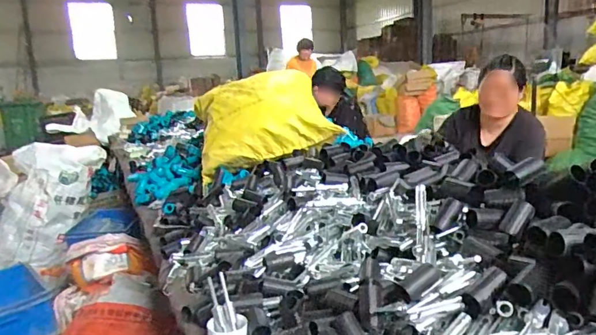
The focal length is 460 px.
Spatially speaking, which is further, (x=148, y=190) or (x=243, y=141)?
(x=148, y=190)

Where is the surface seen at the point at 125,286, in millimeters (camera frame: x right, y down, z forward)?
(-761, 527, 2011)

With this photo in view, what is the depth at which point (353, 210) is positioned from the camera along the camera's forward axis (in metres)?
1.01

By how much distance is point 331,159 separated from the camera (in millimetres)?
1178

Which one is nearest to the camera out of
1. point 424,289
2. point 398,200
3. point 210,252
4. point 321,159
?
point 424,289

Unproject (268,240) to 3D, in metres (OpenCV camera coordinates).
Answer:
(-0.067, 0.166, 1.036)

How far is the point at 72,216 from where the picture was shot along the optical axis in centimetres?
204.7

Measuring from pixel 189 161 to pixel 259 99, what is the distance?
0.51 metres

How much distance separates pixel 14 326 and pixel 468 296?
148.2cm

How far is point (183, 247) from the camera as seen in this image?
3.836 feet

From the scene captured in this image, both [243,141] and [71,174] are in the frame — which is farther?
[71,174]

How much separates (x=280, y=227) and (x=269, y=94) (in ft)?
2.01

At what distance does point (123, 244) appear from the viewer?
1.93 metres

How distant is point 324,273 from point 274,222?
0.23 m

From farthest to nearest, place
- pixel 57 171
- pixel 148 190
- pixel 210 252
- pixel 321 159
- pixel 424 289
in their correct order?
pixel 57 171
pixel 148 190
pixel 321 159
pixel 210 252
pixel 424 289

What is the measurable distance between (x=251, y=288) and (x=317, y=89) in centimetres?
212.7

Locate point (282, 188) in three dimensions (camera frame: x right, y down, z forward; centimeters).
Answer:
(-4.0, 5.3, 113.9)

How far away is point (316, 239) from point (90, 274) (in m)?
1.29

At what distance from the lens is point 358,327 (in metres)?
0.66

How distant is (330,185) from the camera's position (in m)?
1.09

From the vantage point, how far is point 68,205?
2031mm

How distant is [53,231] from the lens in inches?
80.08

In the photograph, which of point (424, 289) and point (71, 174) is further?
point (71, 174)
